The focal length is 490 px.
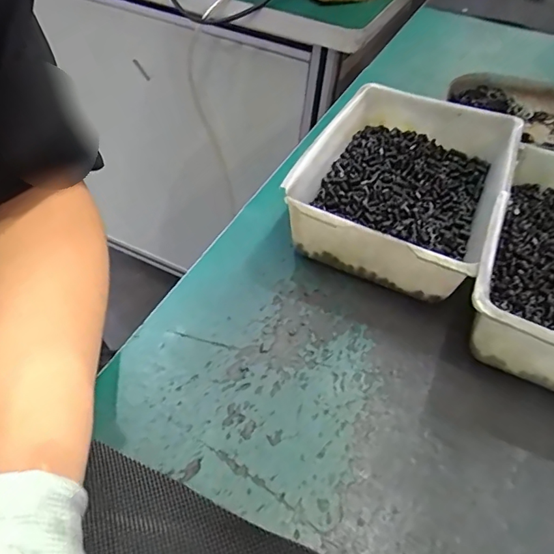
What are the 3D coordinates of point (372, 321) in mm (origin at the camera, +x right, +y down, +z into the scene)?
(63, 29, 323)

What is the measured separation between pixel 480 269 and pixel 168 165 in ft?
2.40

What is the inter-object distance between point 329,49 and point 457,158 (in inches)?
13.00

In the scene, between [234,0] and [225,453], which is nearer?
[225,453]

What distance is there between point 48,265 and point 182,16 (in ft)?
1.88

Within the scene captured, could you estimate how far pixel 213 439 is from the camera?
25.6 centimetres

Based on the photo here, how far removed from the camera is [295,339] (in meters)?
0.30

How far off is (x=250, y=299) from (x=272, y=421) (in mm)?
90

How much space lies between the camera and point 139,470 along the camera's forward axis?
23.7 cm

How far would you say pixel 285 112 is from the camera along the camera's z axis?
2.583ft

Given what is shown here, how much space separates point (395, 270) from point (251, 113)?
1.951ft

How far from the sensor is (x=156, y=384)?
0.28 metres

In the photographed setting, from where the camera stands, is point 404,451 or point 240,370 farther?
point 240,370

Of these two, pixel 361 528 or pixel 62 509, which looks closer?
pixel 62 509

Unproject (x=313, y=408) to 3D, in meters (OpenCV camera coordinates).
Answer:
(0.020, 0.073, 0.272)

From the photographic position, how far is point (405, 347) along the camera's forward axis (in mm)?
306

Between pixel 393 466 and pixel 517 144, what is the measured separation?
0.835 ft

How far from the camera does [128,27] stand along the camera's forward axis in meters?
0.81

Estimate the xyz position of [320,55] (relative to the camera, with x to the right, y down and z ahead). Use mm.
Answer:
(60, -309, 684)

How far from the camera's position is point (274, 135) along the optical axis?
0.82 m

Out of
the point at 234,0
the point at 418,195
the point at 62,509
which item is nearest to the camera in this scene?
the point at 62,509

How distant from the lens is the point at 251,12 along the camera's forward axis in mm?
679

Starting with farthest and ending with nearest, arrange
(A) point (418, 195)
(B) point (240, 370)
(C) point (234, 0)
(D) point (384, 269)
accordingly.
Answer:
(C) point (234, 0), (A) point (418, 195), (D) point (384, 269), (B) point (240, 370)
